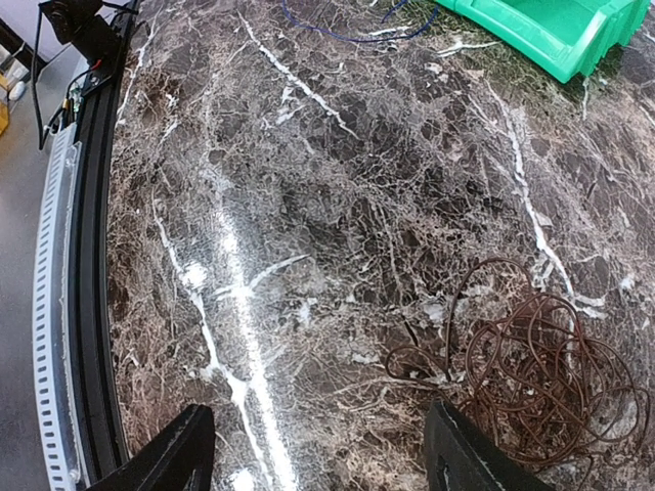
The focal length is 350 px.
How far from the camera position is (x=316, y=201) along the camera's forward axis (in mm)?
243

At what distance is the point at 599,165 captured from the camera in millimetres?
196

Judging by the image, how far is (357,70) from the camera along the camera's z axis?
27.9 cm

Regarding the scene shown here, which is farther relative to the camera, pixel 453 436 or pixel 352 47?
pixel 352 47

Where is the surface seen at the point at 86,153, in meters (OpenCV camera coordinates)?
(-0.278, -0.111, 0.349)

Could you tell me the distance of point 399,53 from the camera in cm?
27.5

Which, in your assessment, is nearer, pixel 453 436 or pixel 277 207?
pixel 453 436

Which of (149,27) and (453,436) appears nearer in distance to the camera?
(453,436)

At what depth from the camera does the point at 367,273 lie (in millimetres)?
216

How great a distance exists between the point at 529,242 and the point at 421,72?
16.6 cm

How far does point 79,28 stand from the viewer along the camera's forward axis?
1.148 feet

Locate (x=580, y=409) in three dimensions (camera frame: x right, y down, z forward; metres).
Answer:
(0.156, 0.097, 0.152)

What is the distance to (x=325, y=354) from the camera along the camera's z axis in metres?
0.205

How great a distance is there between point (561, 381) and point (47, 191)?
0.537 m

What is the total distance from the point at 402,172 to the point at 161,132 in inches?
9.47

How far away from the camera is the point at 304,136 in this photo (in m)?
0.266

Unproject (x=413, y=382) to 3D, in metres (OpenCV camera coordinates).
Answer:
(0.055, 0.078, 0.187)

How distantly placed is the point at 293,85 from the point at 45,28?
26.44 inches

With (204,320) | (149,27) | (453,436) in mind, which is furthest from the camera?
(149,27)

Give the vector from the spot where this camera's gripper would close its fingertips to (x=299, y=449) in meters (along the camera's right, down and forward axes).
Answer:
(-0.012, 0.071, 0.095)

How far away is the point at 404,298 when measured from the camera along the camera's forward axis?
0.205m

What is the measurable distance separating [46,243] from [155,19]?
0.383 metres

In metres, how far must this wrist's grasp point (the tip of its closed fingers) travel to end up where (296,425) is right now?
0.116

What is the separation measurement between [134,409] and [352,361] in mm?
171

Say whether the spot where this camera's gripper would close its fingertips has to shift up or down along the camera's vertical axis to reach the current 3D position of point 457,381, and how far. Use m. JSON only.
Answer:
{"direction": "down", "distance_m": 0.025}

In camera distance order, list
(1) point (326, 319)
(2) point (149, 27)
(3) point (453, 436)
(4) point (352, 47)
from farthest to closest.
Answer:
1. (2) point (149, 27)
2. (4) point (352, 47)
3. (1) point (326, 319)
4. (3) point (453, 436)

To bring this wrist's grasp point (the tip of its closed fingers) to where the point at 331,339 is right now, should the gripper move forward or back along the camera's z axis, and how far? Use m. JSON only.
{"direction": "forward", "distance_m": 0.114}
